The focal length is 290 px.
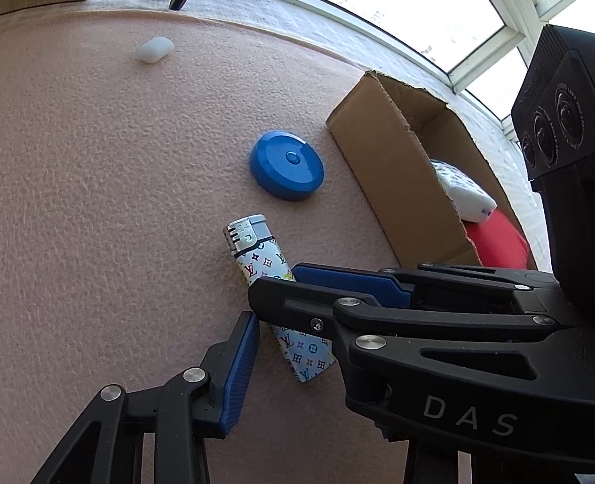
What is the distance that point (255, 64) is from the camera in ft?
0.766

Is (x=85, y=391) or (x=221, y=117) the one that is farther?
(x=221, y=117)

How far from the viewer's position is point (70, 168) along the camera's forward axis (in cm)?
11.6

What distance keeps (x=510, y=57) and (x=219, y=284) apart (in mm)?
1179

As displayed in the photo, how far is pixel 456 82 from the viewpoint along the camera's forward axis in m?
0.719

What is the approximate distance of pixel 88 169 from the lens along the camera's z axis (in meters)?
0.121

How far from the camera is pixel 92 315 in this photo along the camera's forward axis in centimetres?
9.9

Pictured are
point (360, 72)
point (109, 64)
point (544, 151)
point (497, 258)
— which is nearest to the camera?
point (544, 151)

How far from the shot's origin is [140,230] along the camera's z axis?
12.6 centimetres

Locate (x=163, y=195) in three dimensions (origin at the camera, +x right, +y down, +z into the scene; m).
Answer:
(-0.071, -0.025, 0.140)

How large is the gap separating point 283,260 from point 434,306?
0.073m

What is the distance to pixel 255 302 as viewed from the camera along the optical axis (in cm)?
11.6

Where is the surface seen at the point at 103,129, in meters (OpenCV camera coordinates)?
(-0.115, -0.066, 0.134)

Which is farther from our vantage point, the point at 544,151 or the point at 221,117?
the point at 221,117

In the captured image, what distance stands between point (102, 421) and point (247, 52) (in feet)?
0.967

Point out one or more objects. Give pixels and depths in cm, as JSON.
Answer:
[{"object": "lighter", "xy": [253, 247], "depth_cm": 13.2}]

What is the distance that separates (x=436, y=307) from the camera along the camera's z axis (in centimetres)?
11.2

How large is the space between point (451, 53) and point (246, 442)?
0.976 meters
